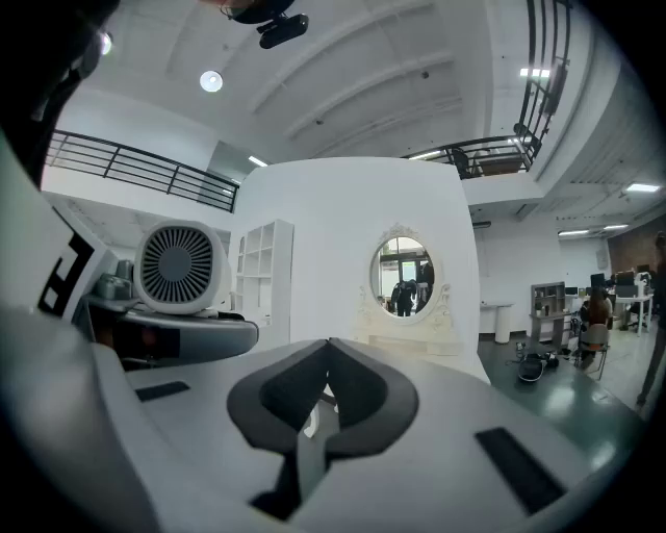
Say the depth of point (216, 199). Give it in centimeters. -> 316.2 cm
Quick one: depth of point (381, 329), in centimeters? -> 105.6 cm
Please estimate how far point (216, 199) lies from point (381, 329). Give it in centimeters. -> 430.1 cm
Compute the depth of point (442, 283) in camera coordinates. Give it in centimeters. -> 87.0 cm
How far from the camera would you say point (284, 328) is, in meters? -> 1.609 m
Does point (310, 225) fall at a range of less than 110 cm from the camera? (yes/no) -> no
